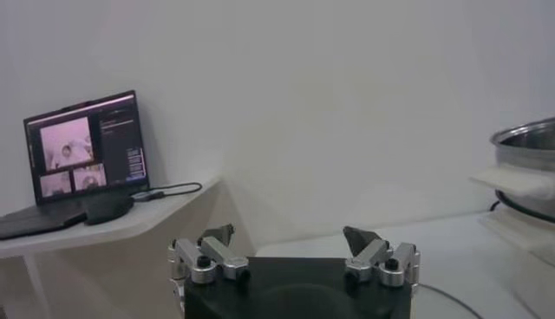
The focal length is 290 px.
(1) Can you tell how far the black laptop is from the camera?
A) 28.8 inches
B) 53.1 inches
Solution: A
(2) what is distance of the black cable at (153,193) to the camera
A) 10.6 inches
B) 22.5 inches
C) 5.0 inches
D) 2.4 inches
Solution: B
